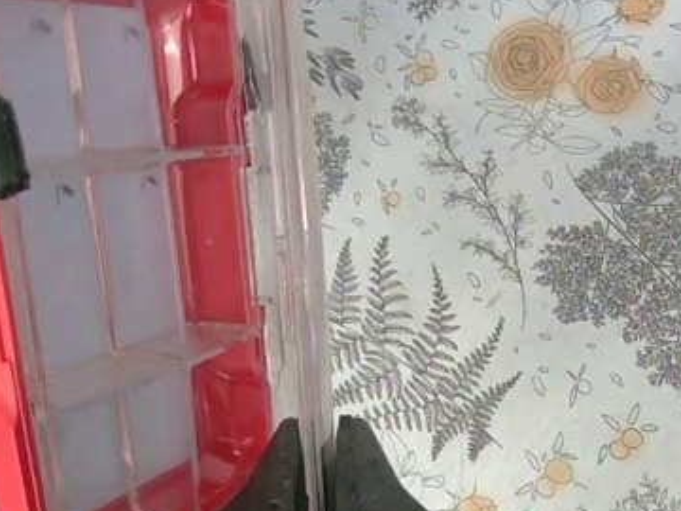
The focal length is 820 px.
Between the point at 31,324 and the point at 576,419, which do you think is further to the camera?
the point at 576,419

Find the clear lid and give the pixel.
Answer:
(277, 156)

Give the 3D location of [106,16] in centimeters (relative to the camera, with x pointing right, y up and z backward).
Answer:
(-4.3, 4.3, -15.3)

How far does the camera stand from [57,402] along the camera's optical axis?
13.2 centimetres

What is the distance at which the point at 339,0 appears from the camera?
44.4 centimetres

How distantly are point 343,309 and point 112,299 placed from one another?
0.911ft

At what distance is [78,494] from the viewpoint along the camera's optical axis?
0.139 metres

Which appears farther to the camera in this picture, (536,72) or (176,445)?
(536,72)

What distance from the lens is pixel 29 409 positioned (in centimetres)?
12.7

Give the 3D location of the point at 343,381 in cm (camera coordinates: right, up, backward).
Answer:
(0.1, -6.6, -42.0)

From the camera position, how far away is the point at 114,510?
149 millimetres

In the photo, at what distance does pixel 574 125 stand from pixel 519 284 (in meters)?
0.079

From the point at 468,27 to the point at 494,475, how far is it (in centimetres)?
22.2

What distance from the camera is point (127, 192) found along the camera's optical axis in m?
0.155

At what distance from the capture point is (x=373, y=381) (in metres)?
0.414

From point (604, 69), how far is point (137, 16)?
0.951 feet

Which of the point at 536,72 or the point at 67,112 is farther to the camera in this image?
the point at 536,72

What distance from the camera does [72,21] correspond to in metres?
0.144
